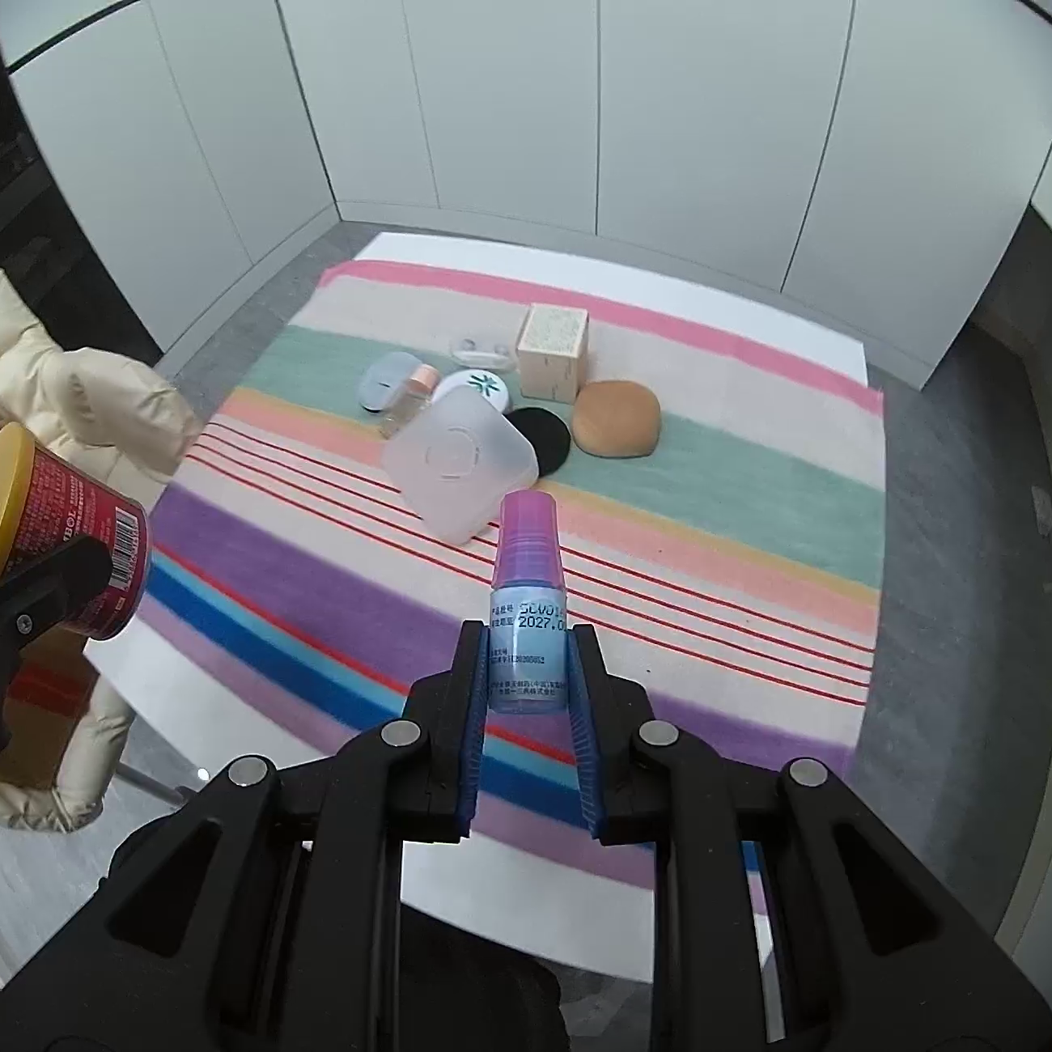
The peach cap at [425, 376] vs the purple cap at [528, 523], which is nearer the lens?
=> Pretty sure it's the purple cap.
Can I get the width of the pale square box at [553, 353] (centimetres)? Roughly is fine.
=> About 5 cm, judging by the image.
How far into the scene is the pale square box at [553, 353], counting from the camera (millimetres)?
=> The camera is 317 mm from the pale square box at [553, 353].
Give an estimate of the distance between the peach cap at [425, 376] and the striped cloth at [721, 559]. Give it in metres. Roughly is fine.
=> Looks like 0.24 m.
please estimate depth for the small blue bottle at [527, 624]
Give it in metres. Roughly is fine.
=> Roughly 0.11 m from the viewpoint.
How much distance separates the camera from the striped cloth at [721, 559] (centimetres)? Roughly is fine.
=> About 29 cm from the camera.
